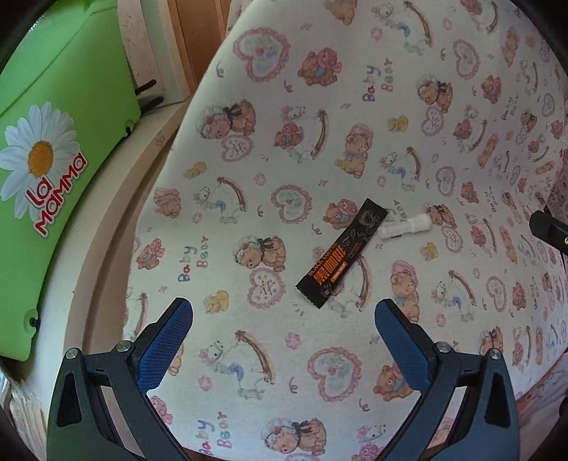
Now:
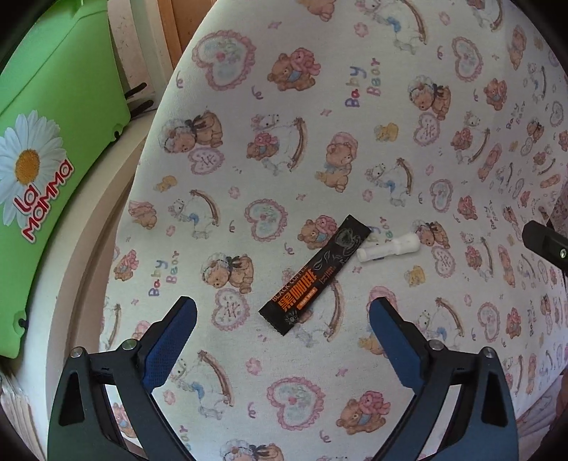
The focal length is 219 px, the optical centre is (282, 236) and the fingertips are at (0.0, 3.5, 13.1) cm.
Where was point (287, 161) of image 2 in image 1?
[310, 150]
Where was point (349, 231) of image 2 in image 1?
[369, 212]
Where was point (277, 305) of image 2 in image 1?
[313, 279]
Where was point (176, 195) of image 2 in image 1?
[203, 182]
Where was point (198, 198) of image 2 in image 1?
[224, 185]
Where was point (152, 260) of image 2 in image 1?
[180, 247]
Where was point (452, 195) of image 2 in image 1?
[455, 180]
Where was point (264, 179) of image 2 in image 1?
[288, 167]
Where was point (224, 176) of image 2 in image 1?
[252, 163]
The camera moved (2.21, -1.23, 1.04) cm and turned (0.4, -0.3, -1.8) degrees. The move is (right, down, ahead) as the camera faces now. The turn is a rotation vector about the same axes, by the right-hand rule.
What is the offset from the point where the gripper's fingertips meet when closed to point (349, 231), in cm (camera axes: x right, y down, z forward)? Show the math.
Match in image 1: (369, 212)
Lens distortion: too large to triangulate
Depth by eye ≈ 15.4 cm
Right of the camera ≈ 4.9 cm
Down from the camera ≈ -0.4 cm
From the fingertips = (right, down, depth) − fingertips = (4.9, -0.4, 15.4) − (0.0, 3.5, 13.1) = (4.9, -3.9, 2.3) cm
Is that point where the fingertips would close? no
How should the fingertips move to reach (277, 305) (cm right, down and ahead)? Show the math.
Match in image 1: (313, 279)
Lens distortion: small
With the camera's turn undone = (313, 279) rotated by (-0.4, 0.3, 1.8) degrees = (313, 282)
Disparity in x = 313 − 277 = 36 px
Pixels from centre = 313 − 282 = 31 px
Depth = (focal length × move right − pixels from centre × move ahead) / disparity = (219 × 2.21 − 31 × 1.04) / 36 = (483.99 − 32.24) / 36 = 451.75 / 36 = 12.5 cm
Right of the camera = (x − centre x) × depth / focal length = (277 − 282) × 12.5 / 219 = -0.3 cm
Down from the camera = (y − centre y) × depth / focal length = (305 − 236) × 12.5 / 219 = 3.9 cm
From the fingertips = (right, down, depth) − fingertips = (-0.3, 3.9, 12.5) − (0.0, 3.5, 13.1) = (-0.3, 0.4, -0.6) cm
Is that point where the fingertips would close? yes
